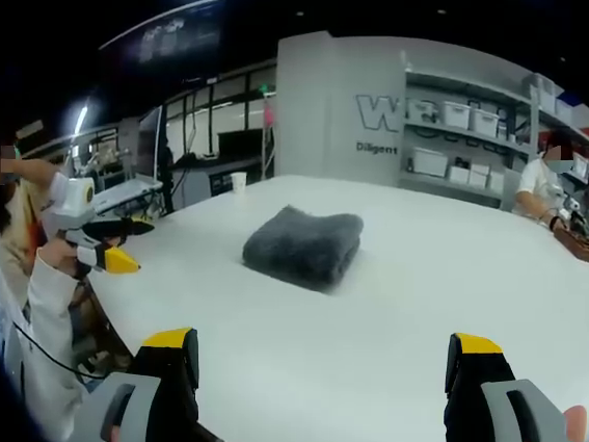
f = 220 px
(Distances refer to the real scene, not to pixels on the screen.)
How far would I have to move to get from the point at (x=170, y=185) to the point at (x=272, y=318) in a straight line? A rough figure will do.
approximately 0.7 meters
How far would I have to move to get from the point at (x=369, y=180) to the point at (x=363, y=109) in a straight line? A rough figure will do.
approximately 0.9 meters
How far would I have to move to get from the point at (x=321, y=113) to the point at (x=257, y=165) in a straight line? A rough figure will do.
approximately 1.1 meters
